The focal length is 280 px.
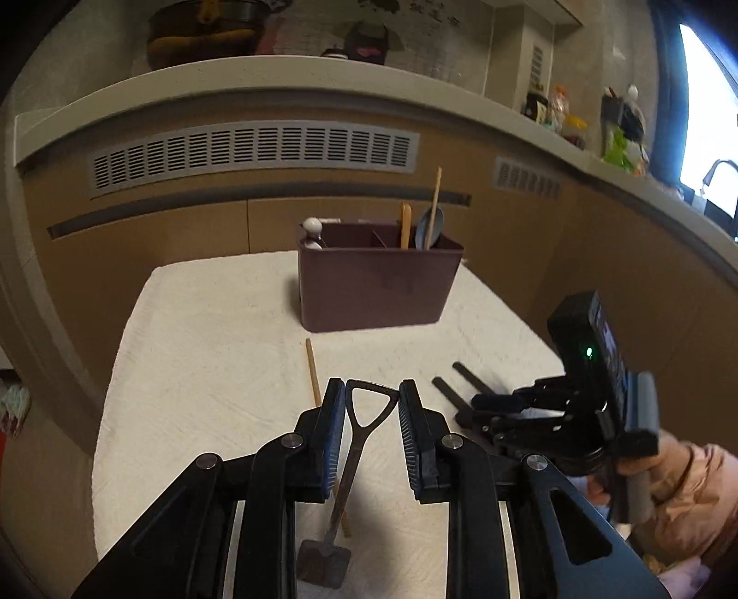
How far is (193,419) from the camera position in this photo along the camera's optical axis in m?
0.204

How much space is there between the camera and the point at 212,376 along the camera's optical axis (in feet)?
0.808

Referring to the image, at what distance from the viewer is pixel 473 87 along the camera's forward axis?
0.861 m

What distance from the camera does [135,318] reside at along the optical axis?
0.907ft

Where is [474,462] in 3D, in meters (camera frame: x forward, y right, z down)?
(0.064, 0.027, 0.040)

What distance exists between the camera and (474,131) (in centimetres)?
45.3

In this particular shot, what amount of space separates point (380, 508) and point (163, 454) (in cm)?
18.3

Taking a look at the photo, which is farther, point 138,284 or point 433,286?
point 138,284

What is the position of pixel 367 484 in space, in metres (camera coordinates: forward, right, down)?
(0.191, -0.002, 0.133)

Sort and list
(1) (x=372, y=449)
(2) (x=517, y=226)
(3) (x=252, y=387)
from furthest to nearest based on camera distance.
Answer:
1. (2) (x=517, y=226)
2. (3) (x=252, y=387)
3. (1) (x=372, y=449)

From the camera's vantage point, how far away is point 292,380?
26.3 cm

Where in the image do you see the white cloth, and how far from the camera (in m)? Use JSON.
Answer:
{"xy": [207, 350], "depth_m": 0.270}

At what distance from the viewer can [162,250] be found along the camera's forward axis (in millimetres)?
393

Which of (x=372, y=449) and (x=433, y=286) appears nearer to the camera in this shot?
(x=372, y=449)

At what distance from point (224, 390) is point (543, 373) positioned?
369mm

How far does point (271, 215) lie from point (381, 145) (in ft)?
0.729

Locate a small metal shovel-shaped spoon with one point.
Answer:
[356,454]

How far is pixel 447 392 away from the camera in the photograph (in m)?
0.276

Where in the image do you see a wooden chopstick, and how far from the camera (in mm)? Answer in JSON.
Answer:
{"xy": [313, 371], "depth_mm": 275}

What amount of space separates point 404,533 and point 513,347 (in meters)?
0.275
